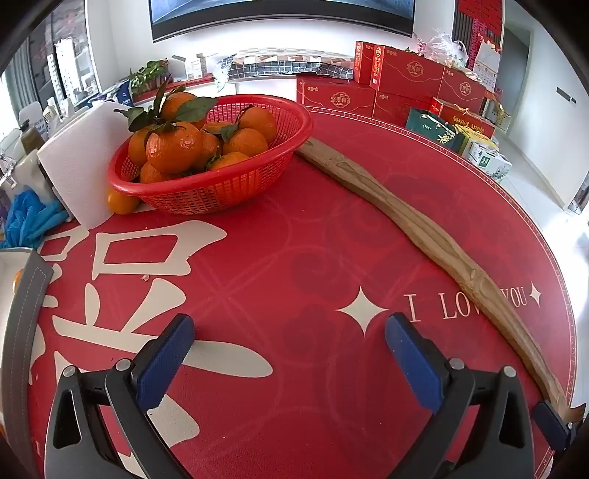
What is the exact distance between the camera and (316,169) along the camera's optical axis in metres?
0.19

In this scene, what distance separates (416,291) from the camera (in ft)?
0.40

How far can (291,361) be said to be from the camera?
0.332ft

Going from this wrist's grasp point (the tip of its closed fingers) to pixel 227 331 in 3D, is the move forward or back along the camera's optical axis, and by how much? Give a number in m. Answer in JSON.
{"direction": "back", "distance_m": 0.021}

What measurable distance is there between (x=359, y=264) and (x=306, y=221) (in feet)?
0.15

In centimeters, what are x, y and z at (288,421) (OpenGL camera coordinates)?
(0.0, -7.9, -8.3)

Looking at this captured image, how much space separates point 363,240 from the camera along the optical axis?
14.4cm

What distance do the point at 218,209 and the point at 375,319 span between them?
0.12m

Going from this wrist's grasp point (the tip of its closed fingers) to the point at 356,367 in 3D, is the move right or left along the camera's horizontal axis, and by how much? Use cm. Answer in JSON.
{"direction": "right", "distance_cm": 3.4}

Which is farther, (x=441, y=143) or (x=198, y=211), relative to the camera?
(x=441, y=143)

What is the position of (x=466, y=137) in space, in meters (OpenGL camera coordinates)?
(0.943, 0.604, -0.809)

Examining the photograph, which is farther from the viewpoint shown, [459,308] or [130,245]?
[130,245]

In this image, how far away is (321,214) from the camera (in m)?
0.16

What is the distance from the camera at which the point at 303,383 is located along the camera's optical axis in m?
0.10

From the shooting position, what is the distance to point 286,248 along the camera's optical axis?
0.461ft

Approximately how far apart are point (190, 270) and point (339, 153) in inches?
6.37

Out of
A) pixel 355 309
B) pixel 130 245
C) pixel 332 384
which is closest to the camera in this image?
pixel 332 384

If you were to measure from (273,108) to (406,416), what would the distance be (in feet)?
0.84

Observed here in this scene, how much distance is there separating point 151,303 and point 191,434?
0.260 feet

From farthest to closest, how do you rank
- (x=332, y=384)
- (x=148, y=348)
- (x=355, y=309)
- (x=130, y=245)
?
(x=130, y=245) > (x=355, y=309) > (x=332, y=384) > (x=148, y=348)

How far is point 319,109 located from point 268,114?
159 millimetres

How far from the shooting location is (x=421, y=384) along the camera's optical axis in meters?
0.06

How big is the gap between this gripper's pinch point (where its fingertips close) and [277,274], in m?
0.02

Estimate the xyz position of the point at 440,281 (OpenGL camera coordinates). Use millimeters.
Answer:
(100, -20, -125)

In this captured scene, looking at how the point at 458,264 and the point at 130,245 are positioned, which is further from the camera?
the point at 130,245

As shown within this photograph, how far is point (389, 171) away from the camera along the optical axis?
0.19 metres

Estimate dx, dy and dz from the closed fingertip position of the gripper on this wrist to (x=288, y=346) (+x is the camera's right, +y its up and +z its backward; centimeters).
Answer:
(0.0, -1.3, 2.5)
